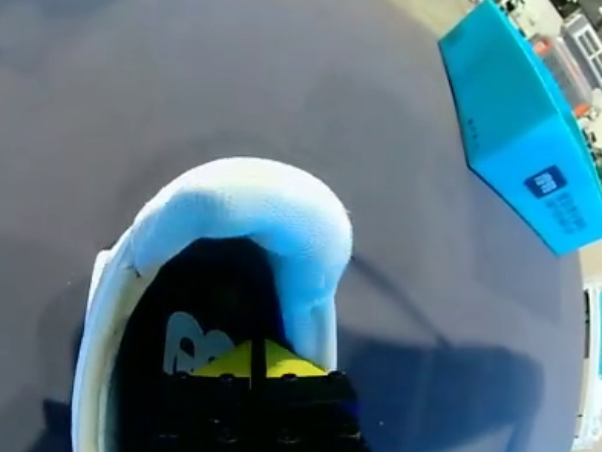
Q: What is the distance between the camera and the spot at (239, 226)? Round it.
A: Approximately 6 cm
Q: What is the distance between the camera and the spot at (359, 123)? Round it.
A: Approximately 27 cm
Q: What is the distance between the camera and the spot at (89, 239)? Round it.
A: Approximately 14 cm
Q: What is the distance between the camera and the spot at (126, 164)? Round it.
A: Approximately 16 cm
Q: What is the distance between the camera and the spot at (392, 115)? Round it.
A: Approximately 30 cm
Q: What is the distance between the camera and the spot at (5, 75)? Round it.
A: Approximately 13 cm
